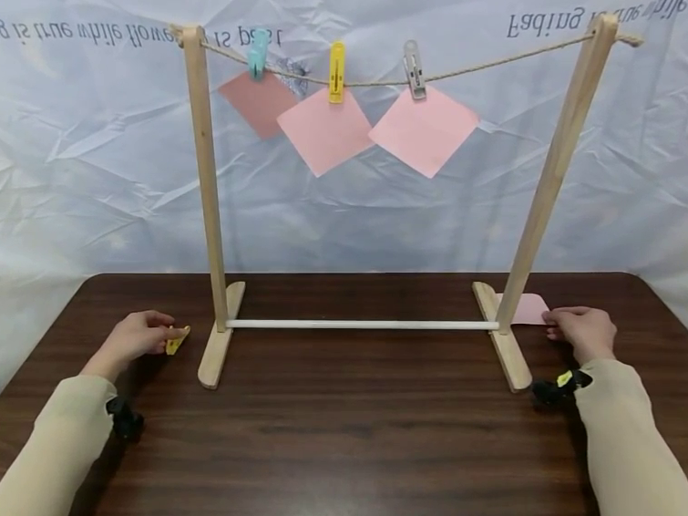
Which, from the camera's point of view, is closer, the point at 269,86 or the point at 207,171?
the point at 269,86

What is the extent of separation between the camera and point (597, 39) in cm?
35.7

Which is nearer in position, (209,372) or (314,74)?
(314,74)

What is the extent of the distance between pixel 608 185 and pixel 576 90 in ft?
0.998

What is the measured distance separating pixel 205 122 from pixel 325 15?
0.170 meters

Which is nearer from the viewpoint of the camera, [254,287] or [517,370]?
[517,370]

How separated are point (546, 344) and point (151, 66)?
0.669m

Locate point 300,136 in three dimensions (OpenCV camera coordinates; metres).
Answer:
(-0.043, -0.133, 0.411)

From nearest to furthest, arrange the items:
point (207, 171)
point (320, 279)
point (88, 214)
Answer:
point (207, 171) → point (88, 214) → point (320, 279)

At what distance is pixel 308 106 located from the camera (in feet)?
1.316

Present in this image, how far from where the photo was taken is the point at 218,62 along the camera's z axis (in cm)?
45.7

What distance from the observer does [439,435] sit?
1.714 ft

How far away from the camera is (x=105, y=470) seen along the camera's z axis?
489 mm

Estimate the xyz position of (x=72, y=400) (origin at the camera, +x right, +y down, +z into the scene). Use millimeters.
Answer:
(-282, 164, 429)

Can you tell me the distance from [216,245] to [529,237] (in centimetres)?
38.4

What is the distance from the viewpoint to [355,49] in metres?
0.443

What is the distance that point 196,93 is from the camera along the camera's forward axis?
1.299 ft

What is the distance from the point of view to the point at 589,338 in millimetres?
552

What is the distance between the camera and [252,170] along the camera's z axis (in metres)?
0.572

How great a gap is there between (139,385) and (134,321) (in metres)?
0.102

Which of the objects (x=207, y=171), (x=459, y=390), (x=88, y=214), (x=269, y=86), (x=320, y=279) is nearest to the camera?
(x=269, y=86)

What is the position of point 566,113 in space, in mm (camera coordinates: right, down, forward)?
(210, -152, 404)

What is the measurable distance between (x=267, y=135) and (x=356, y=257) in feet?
1.045
